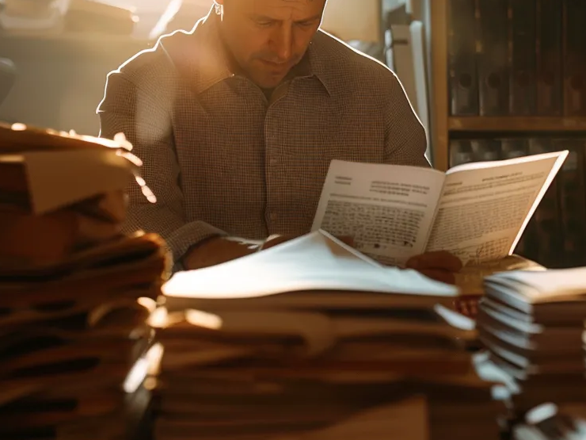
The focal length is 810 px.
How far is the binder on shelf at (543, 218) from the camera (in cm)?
235.9
